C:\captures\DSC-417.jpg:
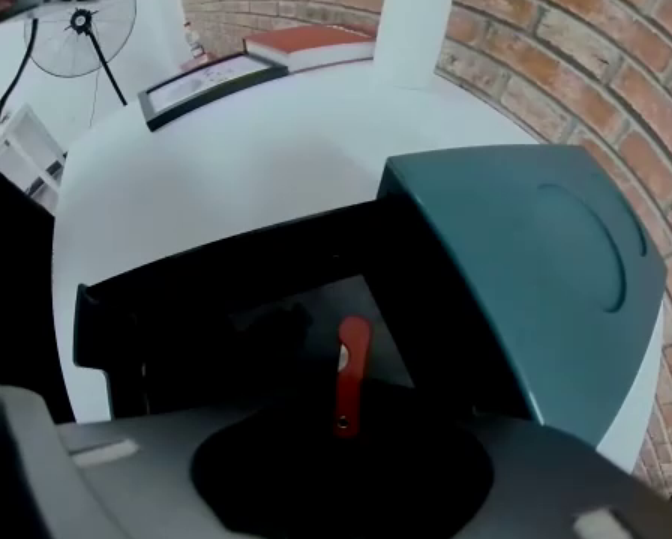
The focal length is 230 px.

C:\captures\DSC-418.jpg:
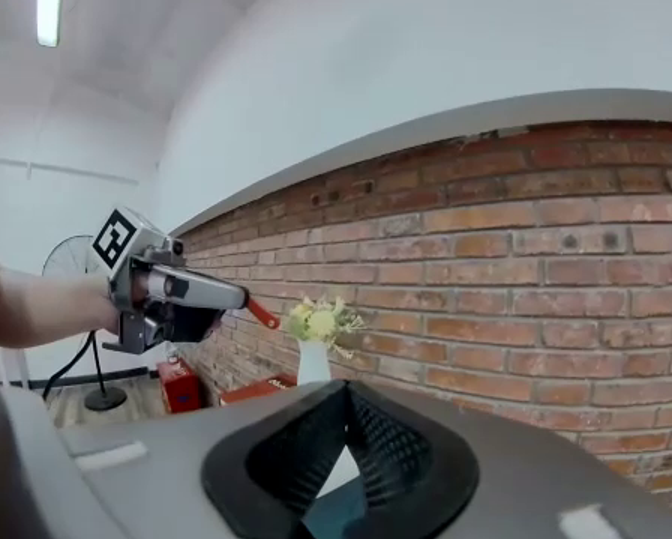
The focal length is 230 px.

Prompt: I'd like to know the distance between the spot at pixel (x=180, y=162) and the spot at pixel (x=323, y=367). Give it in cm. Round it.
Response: 175 centimeters.

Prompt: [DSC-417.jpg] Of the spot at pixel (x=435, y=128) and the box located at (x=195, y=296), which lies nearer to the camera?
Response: The box located at (x=195, y=296).

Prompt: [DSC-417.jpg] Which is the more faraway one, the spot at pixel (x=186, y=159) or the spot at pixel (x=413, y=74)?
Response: The spot at pixel (x=413, y=74).

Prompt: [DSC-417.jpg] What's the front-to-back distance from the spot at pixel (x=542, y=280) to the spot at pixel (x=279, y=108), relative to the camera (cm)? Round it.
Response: 16 centimeters.

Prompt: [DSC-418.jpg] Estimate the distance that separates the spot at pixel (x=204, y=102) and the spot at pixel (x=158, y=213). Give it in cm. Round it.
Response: 119 centimeters.

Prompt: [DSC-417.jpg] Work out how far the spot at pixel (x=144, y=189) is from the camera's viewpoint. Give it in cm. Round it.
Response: 18 centimeters.

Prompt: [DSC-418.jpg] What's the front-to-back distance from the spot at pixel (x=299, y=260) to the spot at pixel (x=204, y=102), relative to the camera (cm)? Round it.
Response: 48 centimeters.

